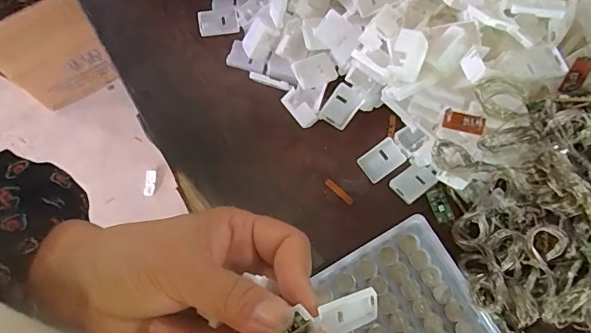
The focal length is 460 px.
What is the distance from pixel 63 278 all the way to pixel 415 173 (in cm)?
21.3

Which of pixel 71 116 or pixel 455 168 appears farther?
pixel 71 116

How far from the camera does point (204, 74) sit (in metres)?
0.325

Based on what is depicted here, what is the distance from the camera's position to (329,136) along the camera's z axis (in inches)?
12.38

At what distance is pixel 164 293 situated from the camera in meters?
0.206

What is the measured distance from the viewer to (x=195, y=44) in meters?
0.328

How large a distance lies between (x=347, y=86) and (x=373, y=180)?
64mm

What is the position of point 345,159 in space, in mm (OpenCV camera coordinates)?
(34, -4, 311)

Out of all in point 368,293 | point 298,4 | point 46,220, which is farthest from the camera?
point 298,4

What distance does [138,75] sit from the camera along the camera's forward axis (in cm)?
32.6

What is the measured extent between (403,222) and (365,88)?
88 millimetres

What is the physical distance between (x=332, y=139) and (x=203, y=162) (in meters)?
0.088

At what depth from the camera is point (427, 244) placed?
290mm

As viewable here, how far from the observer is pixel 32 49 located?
877 millimetres

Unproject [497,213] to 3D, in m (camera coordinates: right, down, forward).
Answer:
(0.123, 0.028, 0.282)

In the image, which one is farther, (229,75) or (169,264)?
(229,75)

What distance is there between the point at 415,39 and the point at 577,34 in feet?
0.376

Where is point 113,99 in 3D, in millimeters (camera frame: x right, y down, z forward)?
(-429, -158, 1092)

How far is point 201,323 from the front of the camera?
221mm

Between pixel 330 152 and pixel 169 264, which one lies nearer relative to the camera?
pixel 169 264

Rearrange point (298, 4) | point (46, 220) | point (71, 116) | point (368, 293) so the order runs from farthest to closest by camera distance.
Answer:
point (71, 116) > point (298, 4) > point (46, 220) > point (368, 293)

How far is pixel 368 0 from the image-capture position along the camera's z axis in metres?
0.288

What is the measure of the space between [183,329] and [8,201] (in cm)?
11.0
